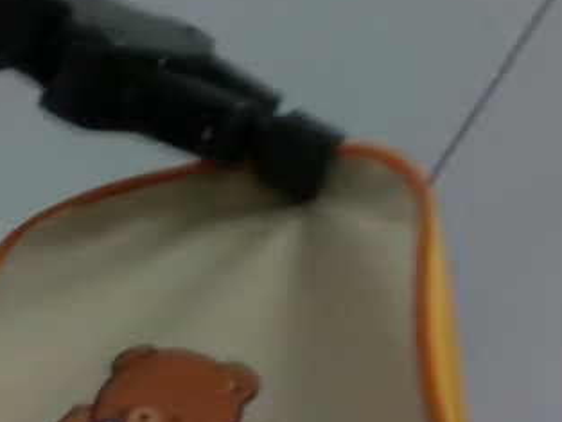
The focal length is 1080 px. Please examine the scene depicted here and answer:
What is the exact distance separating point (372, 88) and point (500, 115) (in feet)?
0.296

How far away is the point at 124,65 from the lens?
267 mm

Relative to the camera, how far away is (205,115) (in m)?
0.283

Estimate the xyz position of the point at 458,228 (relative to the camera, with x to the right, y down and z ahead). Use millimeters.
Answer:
(110, 12, 690)

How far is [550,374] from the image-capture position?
634 millimetres

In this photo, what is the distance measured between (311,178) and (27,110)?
62.8 cm

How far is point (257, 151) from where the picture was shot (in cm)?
29.5

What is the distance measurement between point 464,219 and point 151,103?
441mm

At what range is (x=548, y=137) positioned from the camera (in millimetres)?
692

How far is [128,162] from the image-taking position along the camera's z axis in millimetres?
811

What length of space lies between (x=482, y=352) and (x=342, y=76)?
22.4 centimetres

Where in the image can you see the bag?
[313, 334]

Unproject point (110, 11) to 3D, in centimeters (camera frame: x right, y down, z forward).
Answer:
(-4.5, -5.2, 28.6)

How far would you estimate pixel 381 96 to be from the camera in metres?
0.747

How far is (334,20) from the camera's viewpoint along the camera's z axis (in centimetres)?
78.8
